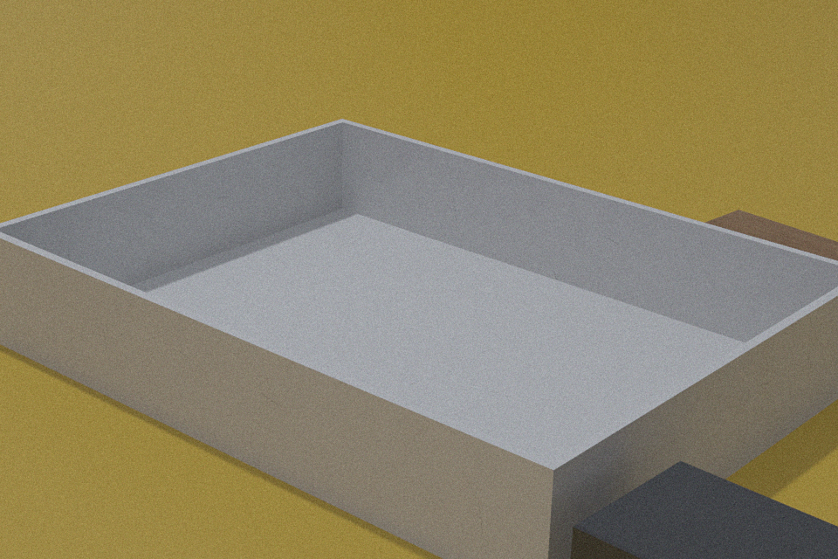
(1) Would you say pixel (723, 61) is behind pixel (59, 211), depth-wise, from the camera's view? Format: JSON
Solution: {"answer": true}
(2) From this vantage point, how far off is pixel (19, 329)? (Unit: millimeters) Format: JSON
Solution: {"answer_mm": 635}
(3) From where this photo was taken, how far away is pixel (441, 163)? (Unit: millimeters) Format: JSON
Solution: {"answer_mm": 741}
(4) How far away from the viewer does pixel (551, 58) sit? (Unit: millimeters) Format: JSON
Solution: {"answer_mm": 1080}
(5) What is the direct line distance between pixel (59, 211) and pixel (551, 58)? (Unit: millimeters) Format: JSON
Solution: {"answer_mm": 499}
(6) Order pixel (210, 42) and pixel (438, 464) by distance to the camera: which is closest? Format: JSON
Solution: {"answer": "pixel (438, 464)"}
